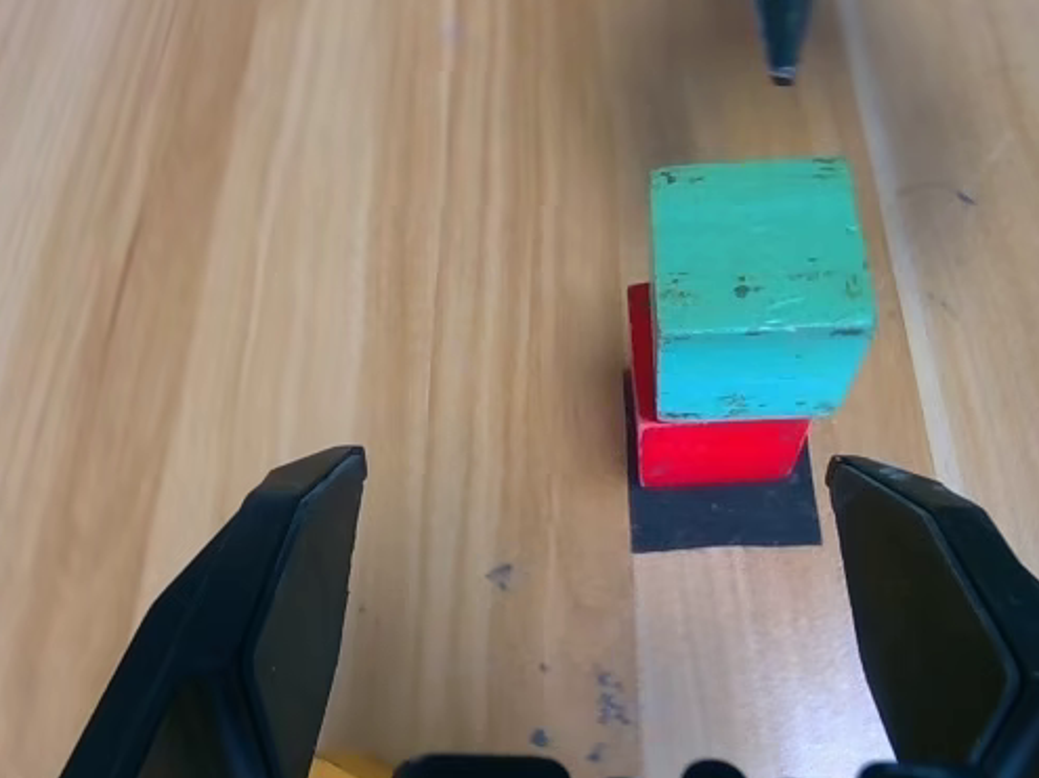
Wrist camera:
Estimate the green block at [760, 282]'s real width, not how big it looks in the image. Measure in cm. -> 4.2 cm
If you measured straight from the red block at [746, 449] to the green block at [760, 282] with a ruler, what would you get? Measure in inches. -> 2.3 in
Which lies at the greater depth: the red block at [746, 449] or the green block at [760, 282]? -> the red block
